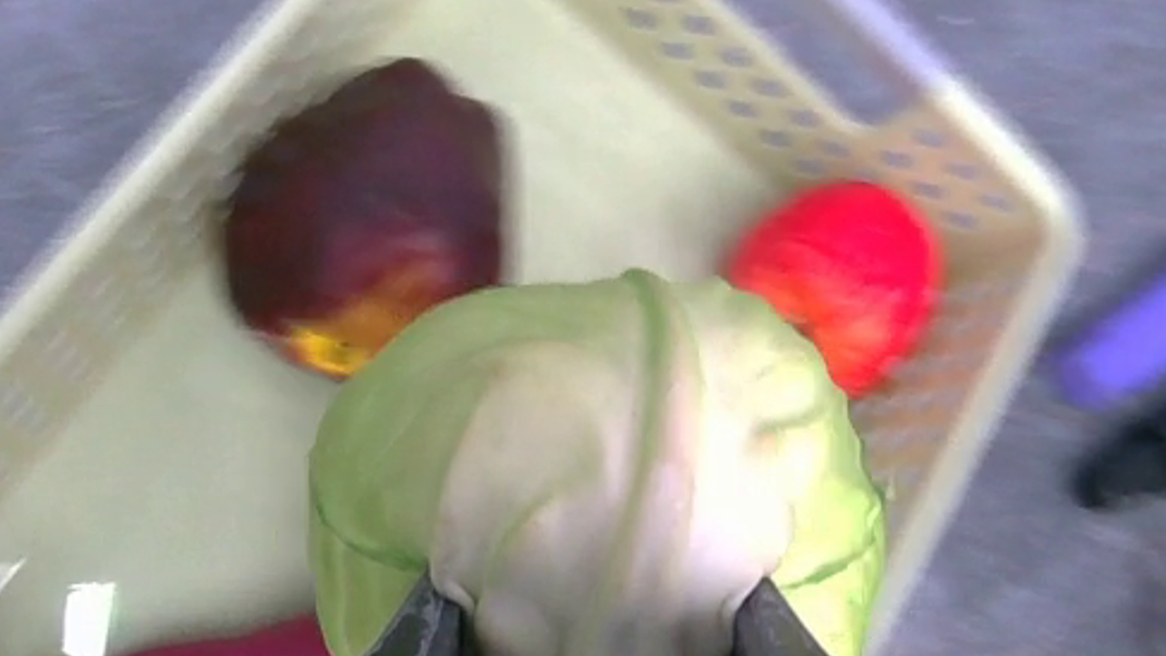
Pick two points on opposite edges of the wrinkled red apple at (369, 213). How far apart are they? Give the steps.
True span ≈ 8.0 cm
Opposite edges: (233, 298), (500, 134)
Span in the image = sqrt((500 - 233)^2 + (298 - 134)^2) = 313 px
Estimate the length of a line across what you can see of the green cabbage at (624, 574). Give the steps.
True span ≈ 8.1 cm
Opposite edges: (319, 613), (882, 543)
Span in the image = sqrt((882 - 319)^2 + (613 - 543)^2) = 567 px
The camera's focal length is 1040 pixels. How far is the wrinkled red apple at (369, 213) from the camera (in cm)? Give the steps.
Depth = focal length * true span / span in the image = 1040 * 8.0 / 313 = 26.6 cm
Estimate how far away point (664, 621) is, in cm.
12.0
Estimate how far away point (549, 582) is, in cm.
12.0
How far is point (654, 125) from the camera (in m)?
0.353
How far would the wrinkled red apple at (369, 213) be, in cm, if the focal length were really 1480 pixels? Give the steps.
Depth = focal length * true span / span in the image = 1480 * 8.0 / 313 = 37.8 cm
